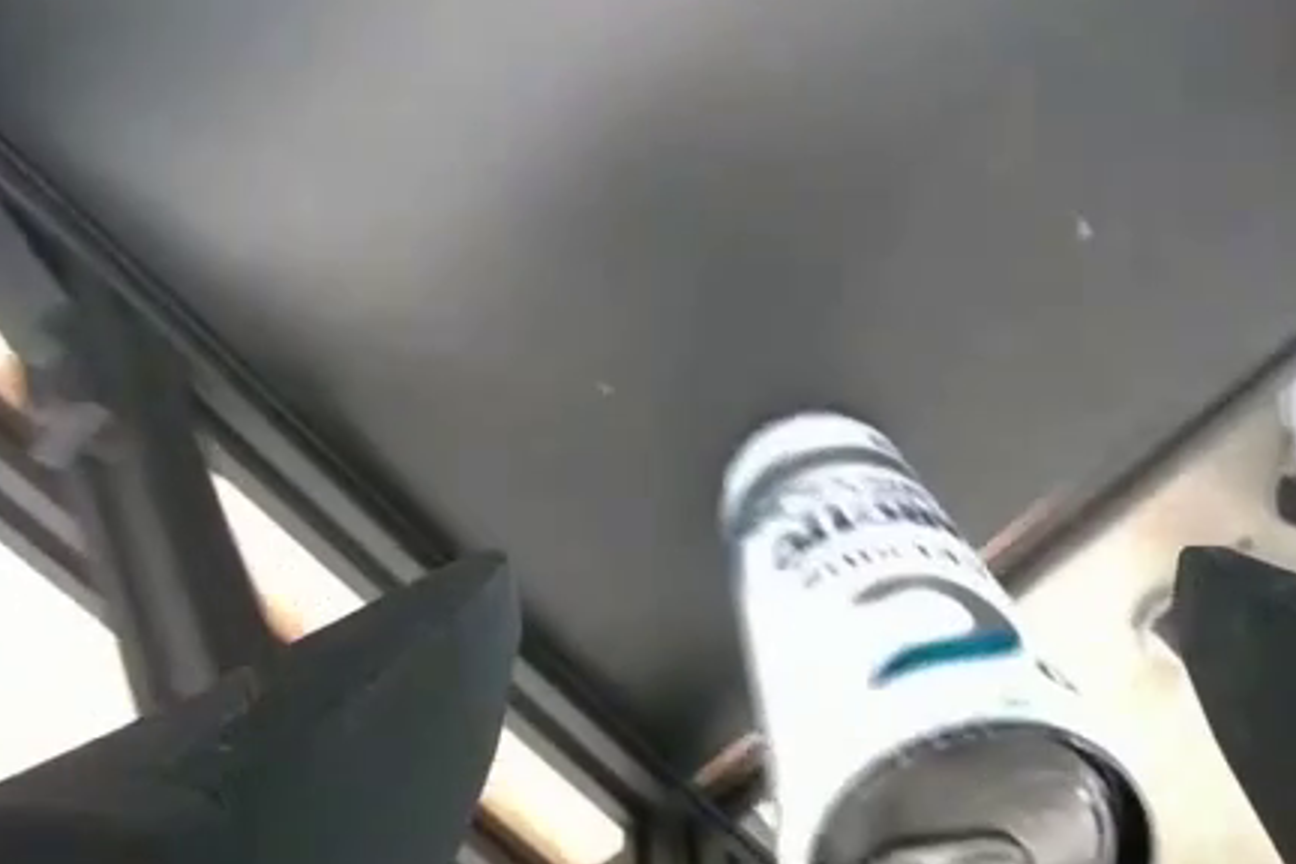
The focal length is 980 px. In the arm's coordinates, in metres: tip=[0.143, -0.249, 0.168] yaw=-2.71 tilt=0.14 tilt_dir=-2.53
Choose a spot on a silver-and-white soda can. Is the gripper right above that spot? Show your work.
Silver-and-white soda can: at (964, 817)
Going straight down, the gripper lands at: (704, 293)
Error right in the image: about 0.025 m
Error up in the image: about -0.052 m
Image right, in the arm's axes = (cos(yaw), sin(yaw)) = (cos(-2.71), sin(-2.71)) = (-0.908, -0.418)
Image up, in the arm's axes = (-sin(yaw), cos(yaw)) = (0.418, -0.908)
Move = error right * image right + error up * image up = 0.025 * (-0.908, -0.418) + (-0.052) * (0.418, -0.908) = (-0.044, 0.037) m
Target = tip + move = (0.143, -0.249) + (-0.044, 0.037) = (0.099, -0.212) m
Length of the move = sqrt((-0.044)^2 + 0.037^2) = 0.057 m
Lined up (within 0.02 m)? 0.057 >= 0.02, so no
